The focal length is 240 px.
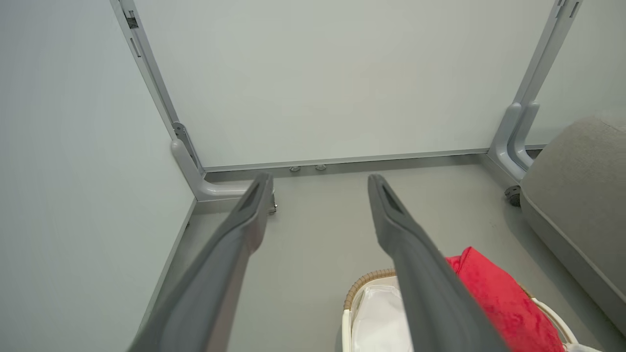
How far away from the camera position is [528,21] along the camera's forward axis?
0.548m

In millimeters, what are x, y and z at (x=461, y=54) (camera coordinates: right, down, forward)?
(369, -284, 587)

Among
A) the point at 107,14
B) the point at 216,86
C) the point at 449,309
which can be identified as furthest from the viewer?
the point at 216,86

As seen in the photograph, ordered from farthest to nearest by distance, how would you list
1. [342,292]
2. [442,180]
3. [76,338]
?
[442,180]
[342,292]
[76,338]

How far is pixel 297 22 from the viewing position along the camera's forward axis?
0.517 metres

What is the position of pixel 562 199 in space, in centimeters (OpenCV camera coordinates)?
(50.7, 6.6, 46.5)

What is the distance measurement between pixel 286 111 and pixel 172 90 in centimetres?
28.9

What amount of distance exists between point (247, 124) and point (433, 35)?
51.4 centimetres

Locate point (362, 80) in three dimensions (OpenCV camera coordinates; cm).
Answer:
(12.3, -22.3, 61.0)

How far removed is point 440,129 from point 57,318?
87.9 cm

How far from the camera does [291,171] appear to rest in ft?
2.754

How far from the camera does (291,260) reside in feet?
1.889

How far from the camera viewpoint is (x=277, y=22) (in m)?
0.514

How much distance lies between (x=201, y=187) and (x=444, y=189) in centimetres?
71.2

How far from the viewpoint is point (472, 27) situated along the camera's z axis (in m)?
0.550

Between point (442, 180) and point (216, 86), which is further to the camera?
point (442, 180)

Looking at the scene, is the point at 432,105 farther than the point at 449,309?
Yes

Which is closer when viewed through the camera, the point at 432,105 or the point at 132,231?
the point at 132,231

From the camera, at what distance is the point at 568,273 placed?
515mm

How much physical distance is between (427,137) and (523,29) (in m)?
0.344

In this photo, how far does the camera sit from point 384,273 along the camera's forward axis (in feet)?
1.267

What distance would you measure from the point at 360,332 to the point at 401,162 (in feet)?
1.987

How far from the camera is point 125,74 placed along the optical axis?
15.71 inches
